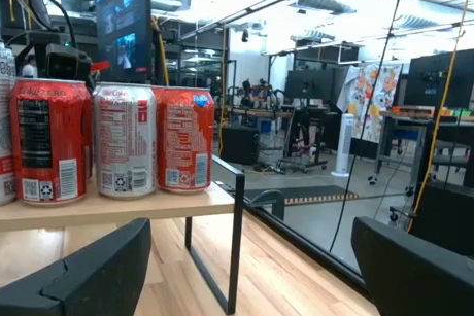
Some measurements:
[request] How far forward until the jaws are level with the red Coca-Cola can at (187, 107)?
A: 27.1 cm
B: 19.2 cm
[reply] A
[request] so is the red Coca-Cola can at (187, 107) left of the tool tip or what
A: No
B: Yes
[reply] B
